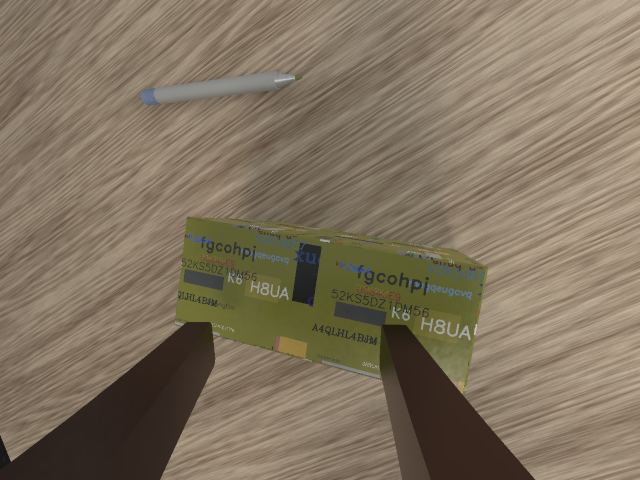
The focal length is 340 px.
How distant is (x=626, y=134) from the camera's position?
0.575 feet

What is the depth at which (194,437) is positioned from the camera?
0.25m

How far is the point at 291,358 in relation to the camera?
9.00 inches

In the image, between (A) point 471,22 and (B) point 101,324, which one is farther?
(B) point 101,324

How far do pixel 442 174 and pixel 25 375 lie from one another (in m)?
0.37

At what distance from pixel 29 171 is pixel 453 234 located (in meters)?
0.33

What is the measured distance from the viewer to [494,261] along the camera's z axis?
194 millimetres

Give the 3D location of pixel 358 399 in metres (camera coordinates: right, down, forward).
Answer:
(0.024, 0.101, 0.217)

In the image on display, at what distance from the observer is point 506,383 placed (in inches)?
7.65

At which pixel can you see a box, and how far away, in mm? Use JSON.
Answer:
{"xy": [328, 292], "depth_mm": 123}

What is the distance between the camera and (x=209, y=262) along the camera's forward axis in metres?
0.14

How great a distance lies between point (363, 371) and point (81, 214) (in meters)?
0.26

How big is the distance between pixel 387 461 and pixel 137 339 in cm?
19.7

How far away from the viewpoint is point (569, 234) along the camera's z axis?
18.4cm

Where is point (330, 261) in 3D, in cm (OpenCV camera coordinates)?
(0.4, 0.8, 12.3)

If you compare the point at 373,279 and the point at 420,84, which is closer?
the point at 373,279

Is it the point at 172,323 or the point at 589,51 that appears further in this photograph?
the point at 172,323

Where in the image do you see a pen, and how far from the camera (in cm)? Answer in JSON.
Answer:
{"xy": [217, 88], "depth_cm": 22.5}

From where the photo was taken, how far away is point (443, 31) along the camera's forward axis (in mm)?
197
